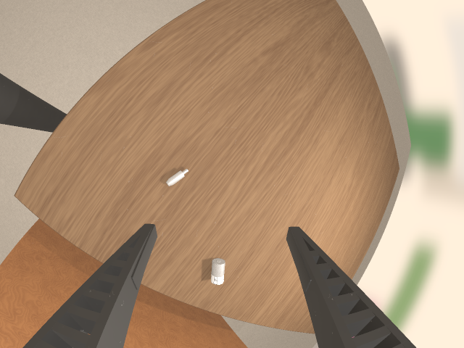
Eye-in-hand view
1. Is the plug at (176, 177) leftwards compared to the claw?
Yep.
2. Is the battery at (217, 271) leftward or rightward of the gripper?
Left, no doubt.
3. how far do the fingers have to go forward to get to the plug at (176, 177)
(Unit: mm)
Approx. 222 millimetres.
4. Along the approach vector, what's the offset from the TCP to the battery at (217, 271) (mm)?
Looks like 193 millimetres.
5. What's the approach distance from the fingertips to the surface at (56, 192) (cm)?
13.9 centimetres in the pointing direction.
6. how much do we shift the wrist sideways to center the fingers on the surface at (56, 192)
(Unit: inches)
Close to 10.1 inches to the left.
